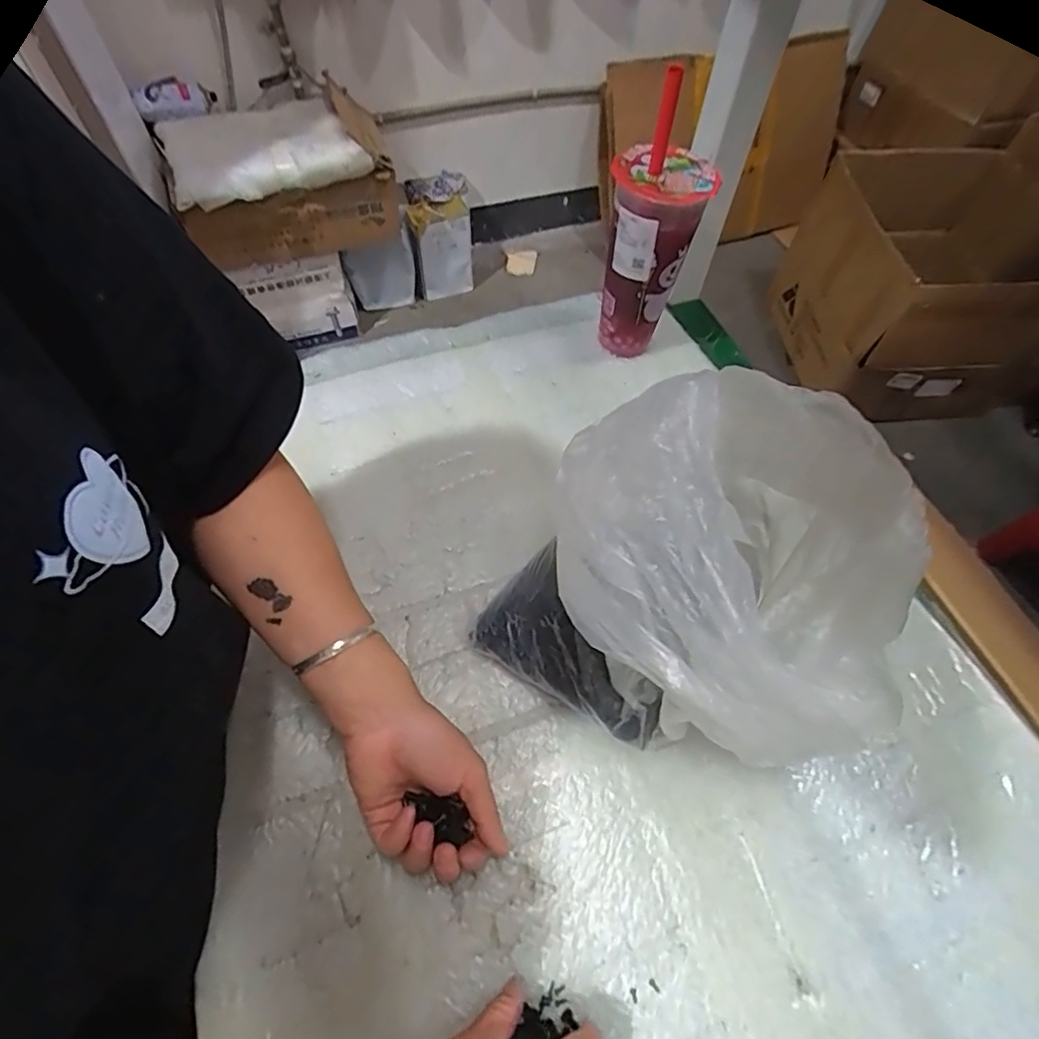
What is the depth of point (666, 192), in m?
0.480
